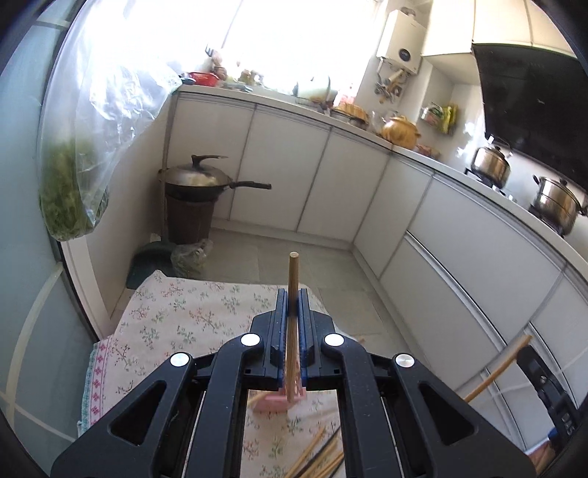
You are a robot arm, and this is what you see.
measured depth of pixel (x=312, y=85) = 124.4 centimeters
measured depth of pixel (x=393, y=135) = 110.8 centimeters
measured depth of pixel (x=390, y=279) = 109.3 centimeters
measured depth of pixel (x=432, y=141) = 140.0 centimeters
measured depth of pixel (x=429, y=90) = 119.0 centimeters
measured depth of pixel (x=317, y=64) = 134.2 centimeters
